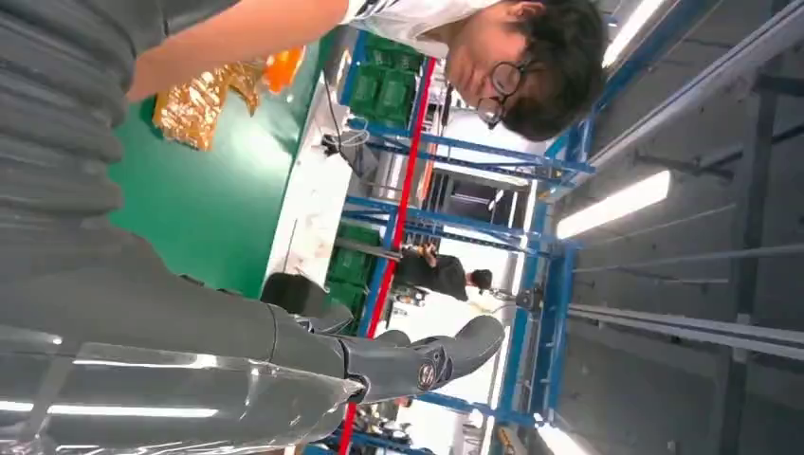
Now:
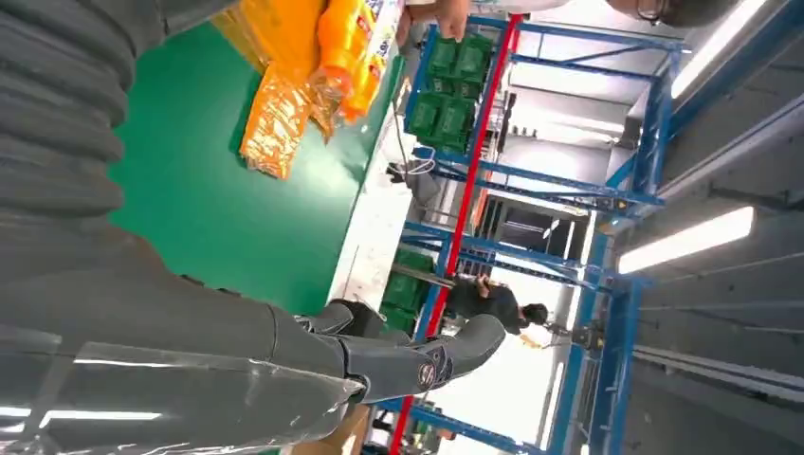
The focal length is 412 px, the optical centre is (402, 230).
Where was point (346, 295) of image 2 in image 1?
[287, 268]
